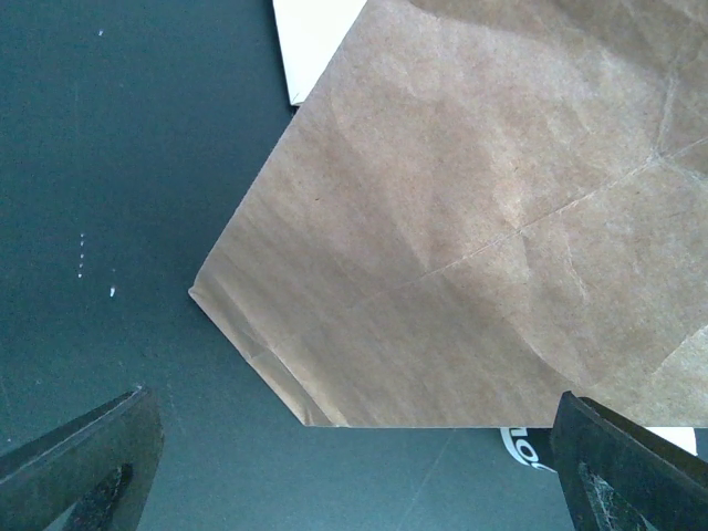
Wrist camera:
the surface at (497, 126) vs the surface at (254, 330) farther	surface at (254, 330)
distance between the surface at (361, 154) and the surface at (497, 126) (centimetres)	4.1
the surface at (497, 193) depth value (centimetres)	10.3
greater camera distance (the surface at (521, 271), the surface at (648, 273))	surface at (521, 271)
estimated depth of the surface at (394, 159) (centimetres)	11.7
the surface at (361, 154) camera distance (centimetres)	12.3
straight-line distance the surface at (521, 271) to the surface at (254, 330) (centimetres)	17.2
